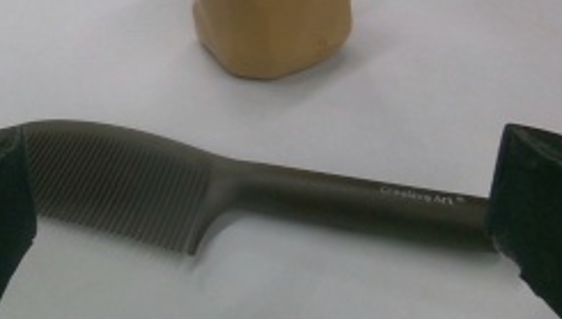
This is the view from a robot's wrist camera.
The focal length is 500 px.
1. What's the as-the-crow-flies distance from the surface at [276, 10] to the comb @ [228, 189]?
around 9.0 cm
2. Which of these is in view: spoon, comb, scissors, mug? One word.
Comb
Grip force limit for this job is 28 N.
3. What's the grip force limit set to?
28 N
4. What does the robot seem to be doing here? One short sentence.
It seems to be lining up to grasp or handle a comb.
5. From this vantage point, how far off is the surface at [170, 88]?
around 24.8 cm
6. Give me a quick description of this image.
A dark comb with a long handle lies between two dark gripper fingers on a pale surface, with the lower part of a tan object behind it.
